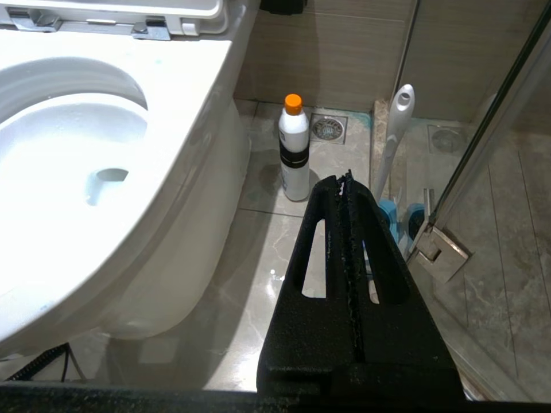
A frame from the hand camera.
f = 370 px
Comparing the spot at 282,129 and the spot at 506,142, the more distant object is the spot at 282,129.
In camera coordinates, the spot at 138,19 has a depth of five hundred fifty-six millimetres.
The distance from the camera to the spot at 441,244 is four hundred fifty-three millimetres.
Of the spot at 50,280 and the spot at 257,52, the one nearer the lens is the spot at 50,280.
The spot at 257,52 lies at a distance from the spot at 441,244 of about seven hundred twelve millimetres.
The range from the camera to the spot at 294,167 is seven hundred eighty-seven millimetres.
